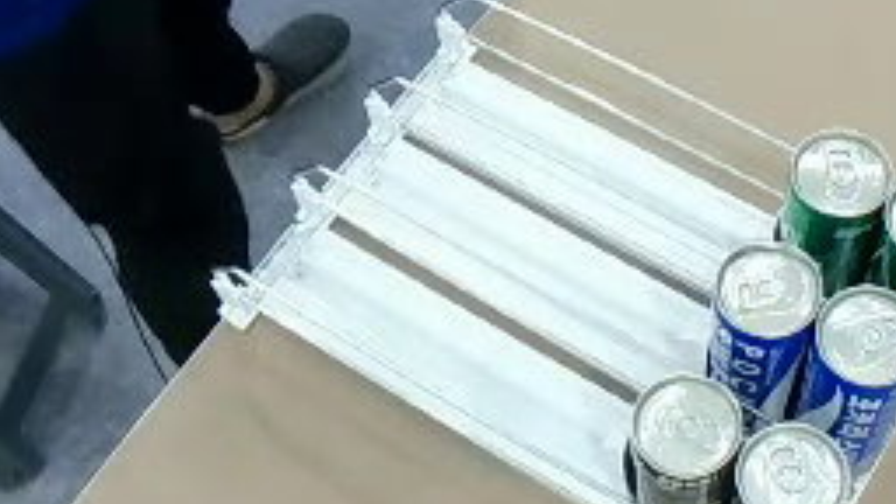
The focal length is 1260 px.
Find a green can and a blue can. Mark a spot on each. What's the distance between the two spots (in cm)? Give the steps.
Green can: at (838, 173), depth ≈ 61.8 cm
Blue can: at (862, 365), depth ≈ 56.8 cm
Difference in the image plane ≈ 9.2 cm
Depth difference = 61.8 − 56.8 = 5.0 cm
Total distance = √(difference in the image plane² + depth difference²) = √(9.2² + 5.0²) = 10.5 cm
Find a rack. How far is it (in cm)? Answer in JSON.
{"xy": [526, 225], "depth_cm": 76.4}
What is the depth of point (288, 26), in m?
1.955
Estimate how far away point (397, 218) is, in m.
0.768
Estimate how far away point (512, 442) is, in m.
0.699
